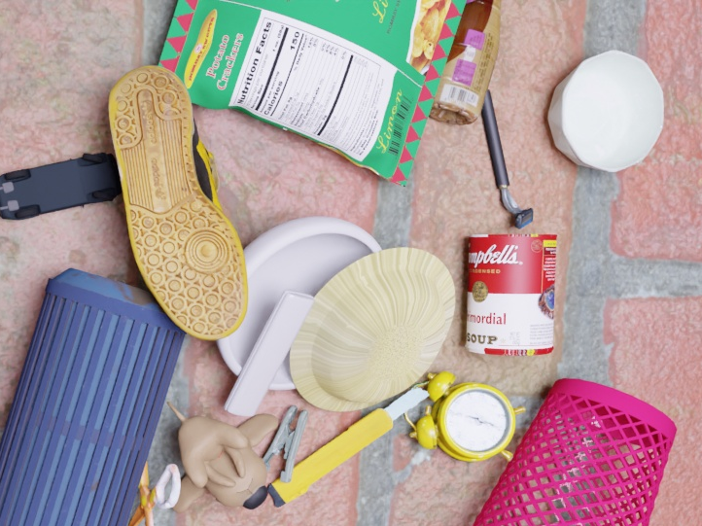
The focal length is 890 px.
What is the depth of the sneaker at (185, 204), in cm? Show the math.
Edges: (127, 73), (218, 339)
Real size across the line of sight ≈ 24.4 cm
Size in pixels = sqrt((218 - 127)^2 + (339 - 73)^2) = 281 px
Depth = focal length * real size / size in pixels = 890 * 24.4 / 281 = 77.3 cm
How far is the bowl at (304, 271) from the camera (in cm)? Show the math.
Edges: (335, 217), (236, 375)
Real size across the line of sight ≈ 17.4 cm
Size in pixels = sqrt((335 - 236)^2 + (375 - 217)^2) = 186 px
Depth = focal length * real size / size in pixels = 890 * 17.4 / 186 = 83.3 cm
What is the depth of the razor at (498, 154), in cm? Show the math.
Edges: (483, 99), (527, 224)
Real size across the line of sight ≈ 13.6 cm
Size in pixels = sqrt((527 - 483)^2 + (224 - 99)^2) = 133 px
Depth = focal length * real size / size in pixels = 890 * 13.6 / 133 = 91.0 cm
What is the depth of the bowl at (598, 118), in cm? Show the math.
Edges: (611, 50), (611, 172)
Real size across the line of sight ≈ 12.5 cm
Size in pixels = 172 - 50 = 122 px
Depth = focal length * real size / size in pixels = 890 * 12.5 / 122 = 91.2 cm
